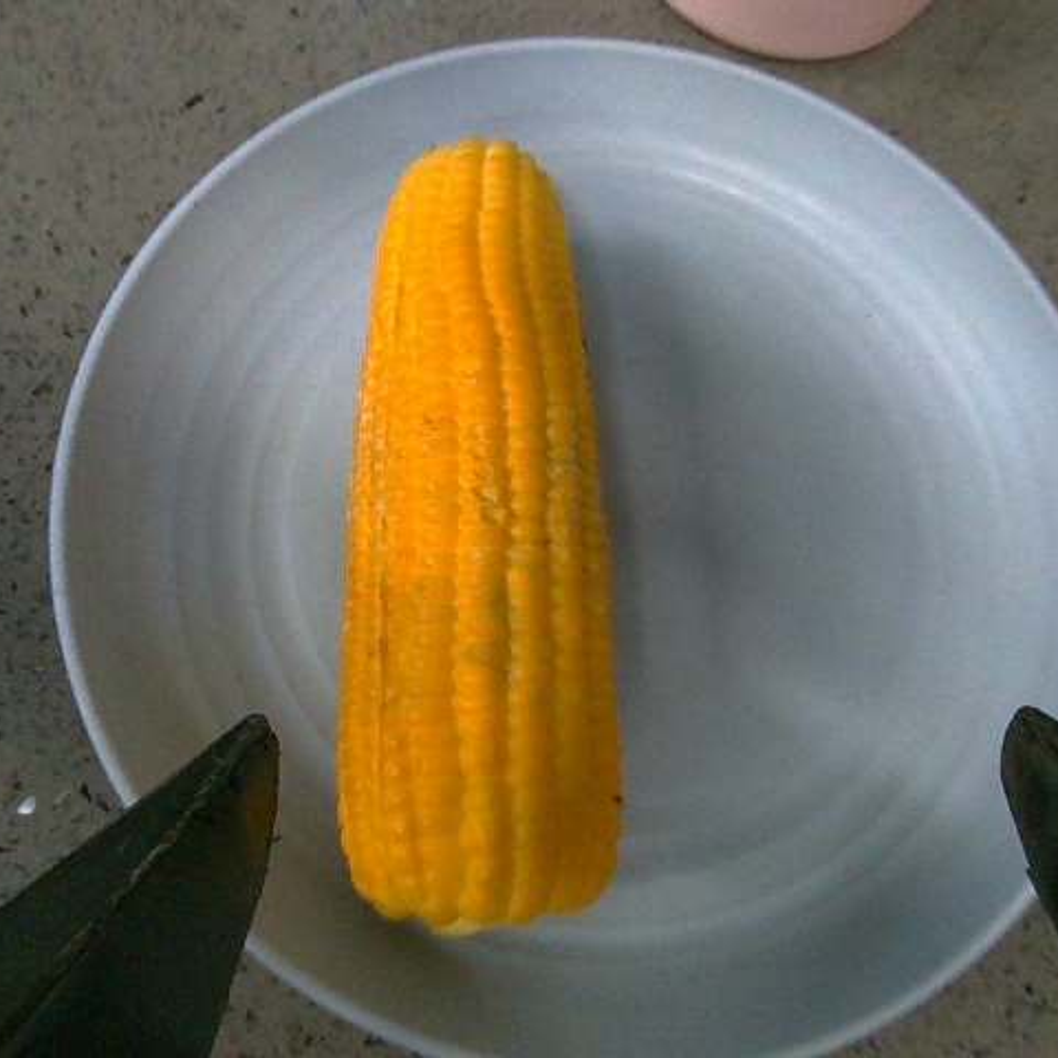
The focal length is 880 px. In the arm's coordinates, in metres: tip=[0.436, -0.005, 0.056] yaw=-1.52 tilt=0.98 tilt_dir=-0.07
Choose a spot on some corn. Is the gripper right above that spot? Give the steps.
Corn: pixel (479, 721)
Where the gripper would land: (559, 797)
Offset right in the picture: about -0.013 m
Offset up in the picture: about 0.011 m
Picture right, in the arm's axes = (cos(yaw), sin(yaw)) = (cos(-1.52), sin(-1.52)) = (0.051, -0.999)
Picture up, in the arm's axes = (-sin(yaw), cos(yaw)) = (0.999, 0.051)
Move = offset right * picture right + offset up * picture up = -0.013 * (0.051, -0.999) + 0.011 * (0.999, 0.051) = (0.010, 0.014) m
New position = tip + move = (0.436, -0.005) + (0.010, 0.014) = (0.446, 0.009) m
Length of the move = sqrt(0.010^2 + 0.014^2) = 0.017 m
Lined up (within 0.02 m)? 0.017 < 0.02, so yes
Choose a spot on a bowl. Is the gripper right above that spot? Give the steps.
Bowl: pixel (869, 508)
Where the gripper would land: (559, 797)
Offset right in the picture: about 0.079 m
Offset up in the picture: about 0.074 m
Picture right, in the arm's axes = (cos(yaw), sin(yaw)) = (cos(-1.52), sin(-1.52)) = (0.051, -0.999)
Picture up, in the arm's axes = (-sin(yaw), cos(yaw)) = (0.999, 0.051)
Move = offset right * picture right + offset up * picture up = 0.079 * (0.051, -0.999) + 0.074 * (0.999, 0.051) = (0.078, -0.075) m
New position = tip + move = (0.436, -0.005) + (0.078, -0.075) = (0.514, -0.080) m
Length of the move = sqrt(0.078^2 + (-0.075)^2) = 0.108 m
Lined up (within 0.02 m)? 0.108 >= 0.02, so no
